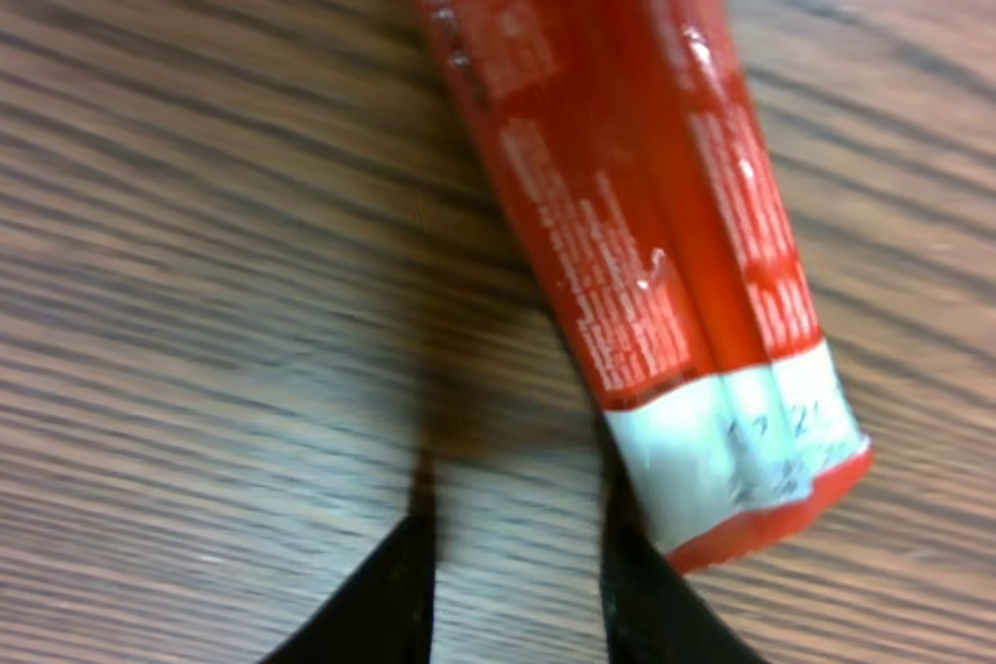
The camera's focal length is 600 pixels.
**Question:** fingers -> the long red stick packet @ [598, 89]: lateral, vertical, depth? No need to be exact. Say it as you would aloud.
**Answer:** one centimetre to the right / seven centimetres up / zero centimetres forward

